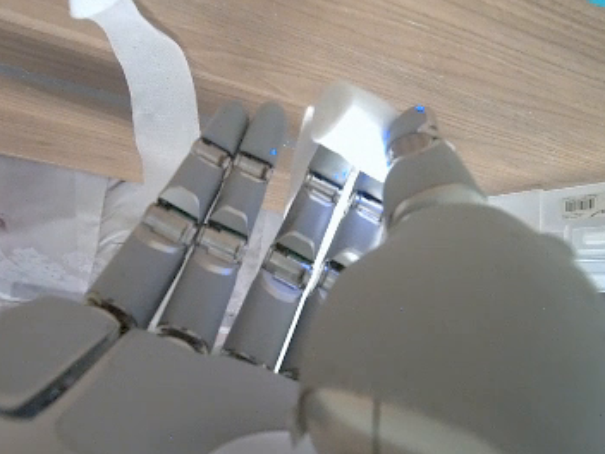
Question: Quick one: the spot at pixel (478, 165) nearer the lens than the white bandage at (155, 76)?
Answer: No

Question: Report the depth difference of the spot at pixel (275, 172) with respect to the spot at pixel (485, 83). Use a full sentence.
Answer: Seen from the camera, the spot at pixel (275, 172) lies further off than the spot at pixel (485, 83) by about 0.204 metres.

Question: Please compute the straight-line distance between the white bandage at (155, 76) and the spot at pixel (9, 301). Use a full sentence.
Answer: The white bandage at (155, 76) and the spot at pixel (9, 301) are 0.398 metres apart.

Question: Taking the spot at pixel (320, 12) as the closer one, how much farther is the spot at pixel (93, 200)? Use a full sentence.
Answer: The extra depth of the spot at pixel (93, 200) over the spot at pixel (320, 12) is 0.317 metres.

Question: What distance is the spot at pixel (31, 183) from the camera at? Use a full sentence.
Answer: Looking through the camera, the spot at pixel (31, 183) is about 0.538 metres away.

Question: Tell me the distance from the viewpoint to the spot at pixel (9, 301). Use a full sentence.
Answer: The distance from the camera to the spot at pixel (9, 301) is 0.493 metres.

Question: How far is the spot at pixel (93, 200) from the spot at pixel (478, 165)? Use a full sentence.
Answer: The spot at pixel (478, 165) lies at a distance from the spot at pixel (93, 200) of about 0.532 metres.

